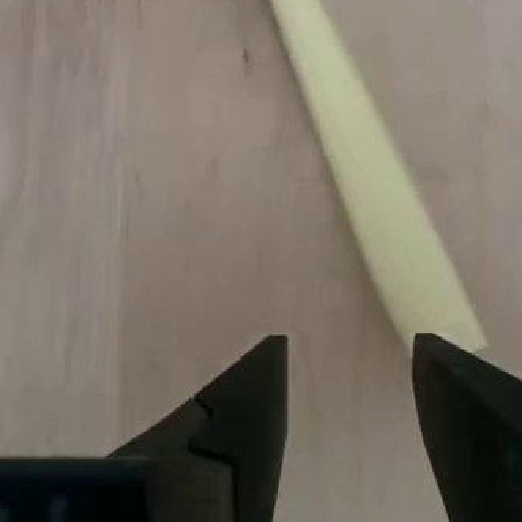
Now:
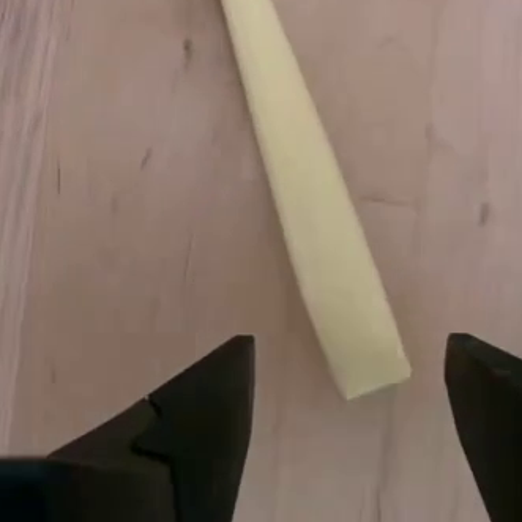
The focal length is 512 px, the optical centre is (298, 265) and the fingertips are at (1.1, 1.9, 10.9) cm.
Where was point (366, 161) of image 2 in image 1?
[425, 145]
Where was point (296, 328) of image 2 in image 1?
[369, 317]
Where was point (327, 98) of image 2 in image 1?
[381, 89]
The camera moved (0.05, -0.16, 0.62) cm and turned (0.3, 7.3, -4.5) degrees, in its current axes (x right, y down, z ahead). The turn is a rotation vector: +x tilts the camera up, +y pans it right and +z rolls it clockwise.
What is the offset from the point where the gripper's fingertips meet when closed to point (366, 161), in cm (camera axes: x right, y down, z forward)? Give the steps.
Match in image 1: (425, 145)
Lens distortion: small
Without the rotation = (425, 145) rotated by (-0.3, -7.3, 4.5) degrees = (366, 158)
Parallax in y = 158 − 161 = -3 px, too small to triangulate
Estimated depth ≈ 13.5 cm
Right of the camera = (x − centre x) × depth / focal length = (366 − 298) × 13.5 / 512 = 1.8 cm
Down from the camera = (y − centre y) × depth / focal length = (161 − 265) × 13.5 / 512 = -2.7 cm
Offset = (right, down, depth) − fingertips = (1.8, -2.7, 13.5) − (1.1, 1.9, 10.9) = (0.7, -4.6, 2.6) cm
If I closed now, would that point be between the fingertips? no
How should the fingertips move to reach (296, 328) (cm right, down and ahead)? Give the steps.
Match in image 1: (369, 317)
Lens distortion: small
Without the rotation = (369, 317) rotated by (-0.3, -7.3, 4.5) degrees = (299, 322)
Parallax in y = 322 − 328 = -6 px, too small to triangulate
Estimated depth ≈ 13.3 cm
Right of the camera = (x − centre x) × depth / focal length = (296 − 298) × 13.3 / 512 = -0.1 cm
Down from the camera = (y − centre y) × depth / focal length = (328 − 265) × 13.3 / 512 = 1.6 cm
Offset = (right, down, depth) − fingertips = (-0.1, 1.6, 13.3) − (1.1, 1.9, 10.9) = (-1.2, -0.3, 2.4) cm
If I closed now, would that point be between the fingertips? no
